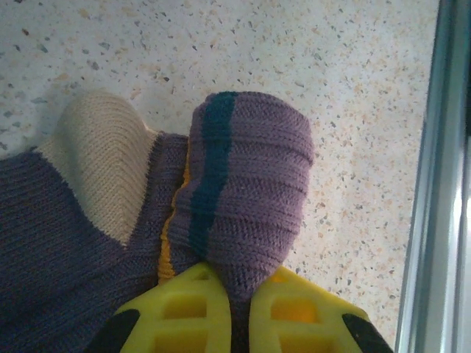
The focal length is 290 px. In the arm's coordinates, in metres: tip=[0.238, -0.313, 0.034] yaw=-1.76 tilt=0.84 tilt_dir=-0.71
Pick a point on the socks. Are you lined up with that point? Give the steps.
Socks: pixel (243, 198)
Going straight down, the gripper lands at: (210, 273)
Offset right in the image: about -0.011 m, ignoring height (the point only appears right of the landing spot because of the viewpoint)
Offset up in the image: about 0.023 m
Image right, in the arm's axes = (cos(yaw), sin(yaw)) = (cos(-1.76), sin(-1.76)) = (-0.188, -0.982)
Image up, in the arm's axes = (-sin(yaw), cos(yaw)) = (0.982, -0.188)
Move = offset right * image right + offset up * image up = -0.011 * (-0.188, -0.982) + 0.023 * (0.982, -0.188) = (0.025, 0.006) m
Target = tip + move = (0.238, -0.313) + (0.025, 0.006) = (0.263, -0.307) m
Distance to move = sqrt(0.025^2 + 0.006^2) = 0.026 m
Lined up (within 0.02 m)? 0.026 >= 0.02, so no
